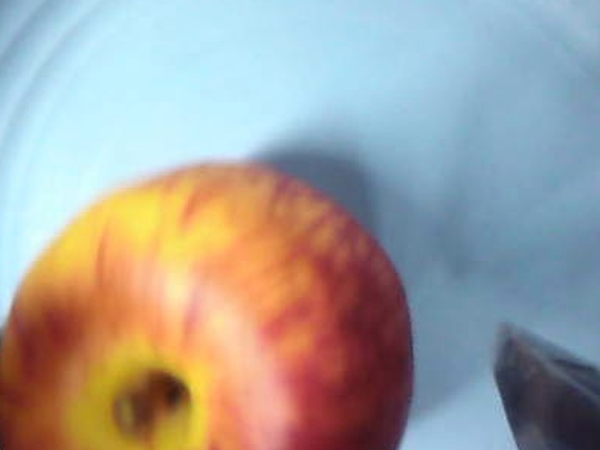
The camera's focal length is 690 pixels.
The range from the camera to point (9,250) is 163 millimeters.
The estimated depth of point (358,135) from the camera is 154 millimeters.
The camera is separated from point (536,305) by 152 millimeters.
